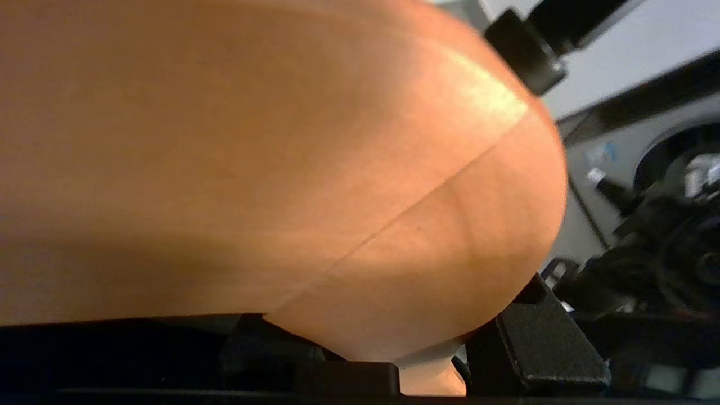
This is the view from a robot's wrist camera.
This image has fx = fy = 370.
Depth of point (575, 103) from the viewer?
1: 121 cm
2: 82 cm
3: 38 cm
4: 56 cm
1

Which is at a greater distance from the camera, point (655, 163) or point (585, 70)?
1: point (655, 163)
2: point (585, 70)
2

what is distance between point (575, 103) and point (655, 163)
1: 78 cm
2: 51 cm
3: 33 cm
3

